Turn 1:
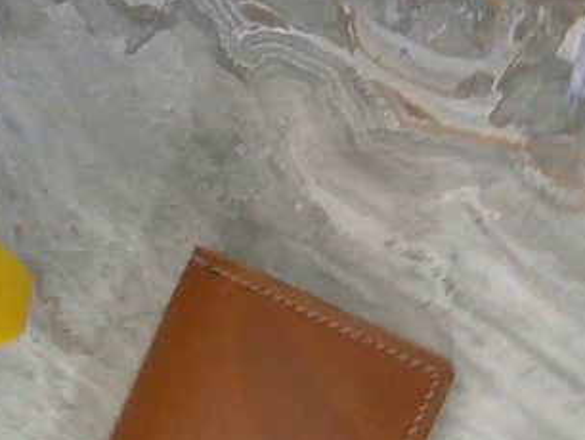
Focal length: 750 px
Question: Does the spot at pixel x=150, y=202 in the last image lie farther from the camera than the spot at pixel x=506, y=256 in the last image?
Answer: Yes.

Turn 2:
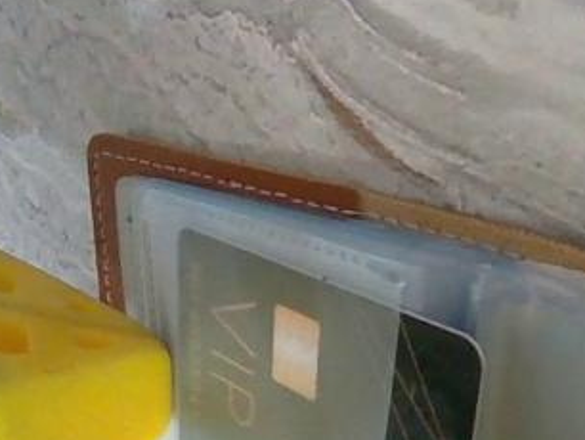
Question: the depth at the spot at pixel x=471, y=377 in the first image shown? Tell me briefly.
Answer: Depth: 7.1 in.

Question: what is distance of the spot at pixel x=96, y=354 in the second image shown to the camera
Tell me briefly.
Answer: Maybe 4.1 in.

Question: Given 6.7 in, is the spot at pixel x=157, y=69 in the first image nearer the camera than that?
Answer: No.

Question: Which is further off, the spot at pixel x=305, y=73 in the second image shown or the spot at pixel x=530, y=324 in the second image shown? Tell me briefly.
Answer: That would be the spot at pixel x=305, y=73 in the second image shown.

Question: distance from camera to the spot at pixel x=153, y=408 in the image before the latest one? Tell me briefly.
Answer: It's about 7.3 in away.

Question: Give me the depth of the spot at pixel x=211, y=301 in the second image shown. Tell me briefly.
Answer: 4.5 in.

